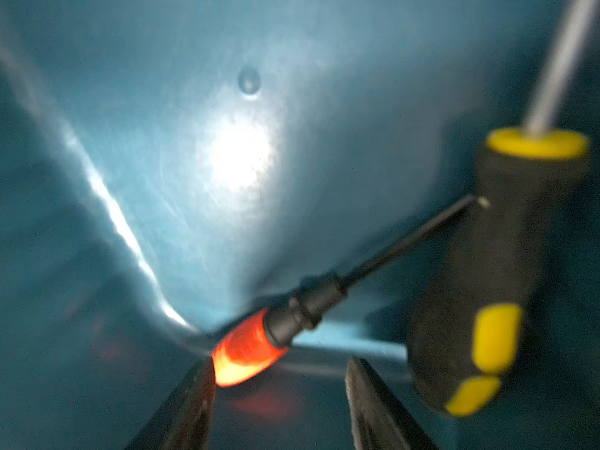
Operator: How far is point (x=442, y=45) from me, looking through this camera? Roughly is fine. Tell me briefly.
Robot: Point (x=442, y=45) sits about 3 in away.
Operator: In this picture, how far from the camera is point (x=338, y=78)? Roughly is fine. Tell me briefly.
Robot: Point (x=338, y=78) sits about 3 in away.
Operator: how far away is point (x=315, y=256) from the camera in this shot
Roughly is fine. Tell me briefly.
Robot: Somewhere near 4 in.
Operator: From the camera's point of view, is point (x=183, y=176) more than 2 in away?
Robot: Yes.
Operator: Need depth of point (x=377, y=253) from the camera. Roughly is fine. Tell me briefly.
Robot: Roughly 4 in.
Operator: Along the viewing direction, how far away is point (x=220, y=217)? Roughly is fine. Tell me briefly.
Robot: 4 in from the camera.
